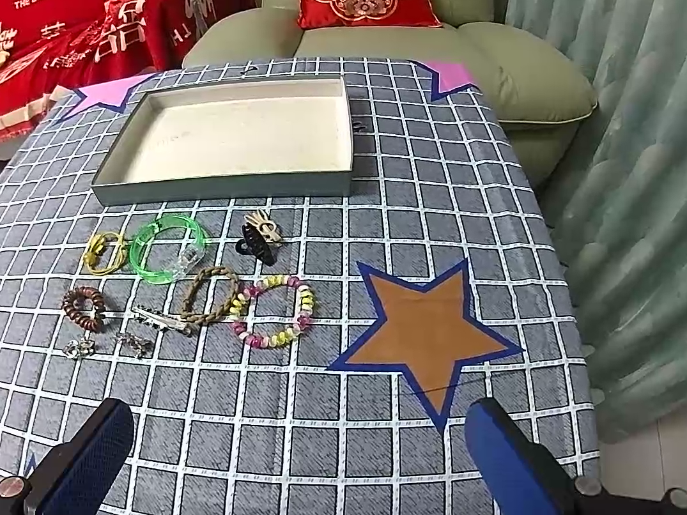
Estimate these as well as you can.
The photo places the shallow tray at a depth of 18.1 inches.
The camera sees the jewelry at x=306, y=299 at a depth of 13.0 inches.
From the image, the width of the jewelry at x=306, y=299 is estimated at 2.7 inches.
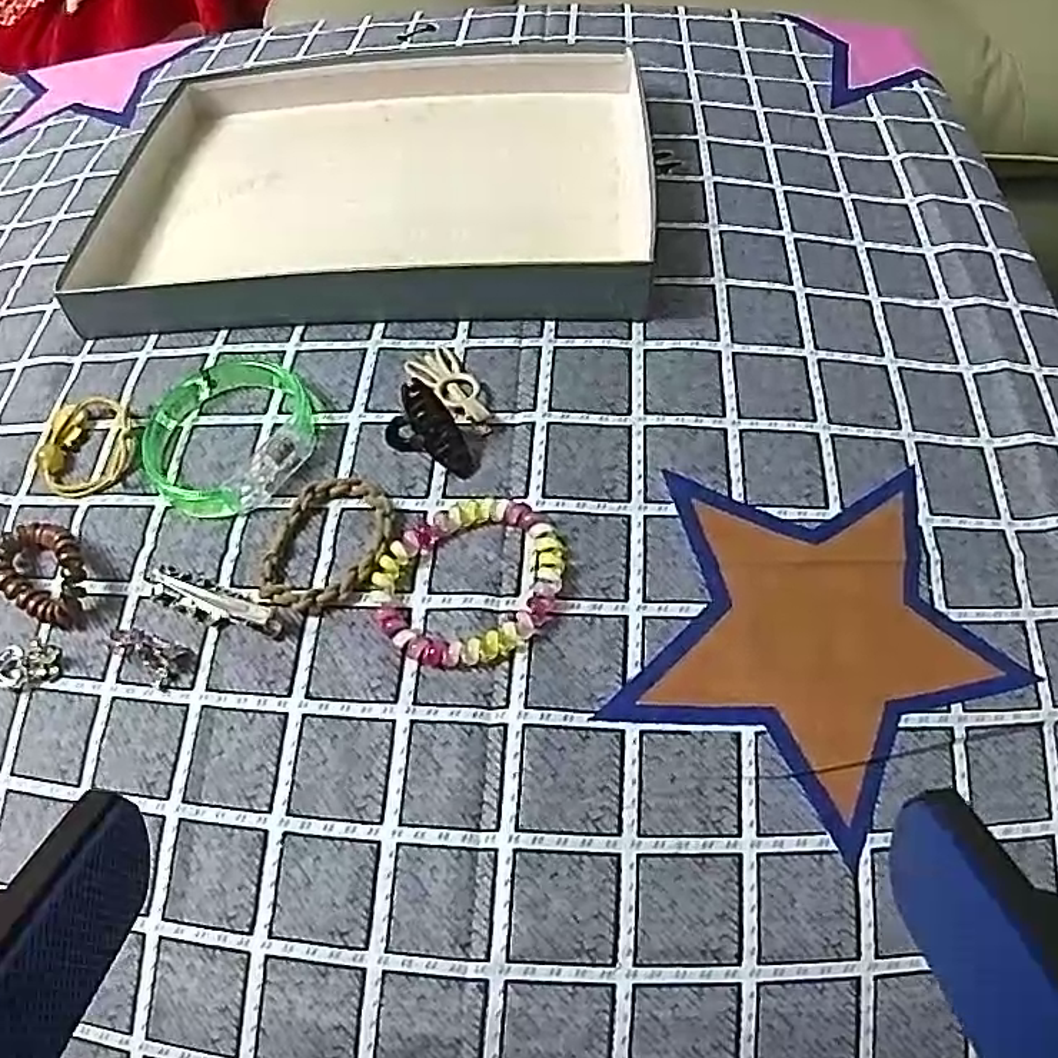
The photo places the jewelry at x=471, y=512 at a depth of 13.2 inches.
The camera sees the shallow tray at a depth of 17.5 inches.
